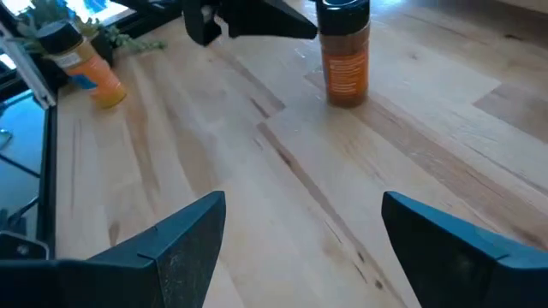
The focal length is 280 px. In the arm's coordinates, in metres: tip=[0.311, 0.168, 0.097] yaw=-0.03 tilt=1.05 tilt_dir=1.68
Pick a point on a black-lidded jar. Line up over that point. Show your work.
Black-lidded jar: pixel (343, 14)
Going straight down, the gripper lands at: (333, 278)
Error right in the image ≈ 0.038 m
Error up in the image ≈ 0.170 m
Image right, in the arm's axes = (cos(yaw), sin(yaw)) = (cos(-0.03), sin(-0.03)) = (1.000, -0.030)
Image up, in the arm's axes = (-sin(yaw), cos(yaw)) = (0.030, 1.000)
Move = error right · image right + error up · image up = 0.038 · (1.000, -0.030) + 0.170 · (0.030, 1.000) = (0.043, 0.169) m
New position = tip + move = (0.311, 0.168) + (0.043, 0.169) = (0.354, 0.337) m
Length of the move = √(0.043² + 0.169²) = 0.174 m
Lined up to begin with (within 0.02 m)? 0.174 ≥ 0.02, so no
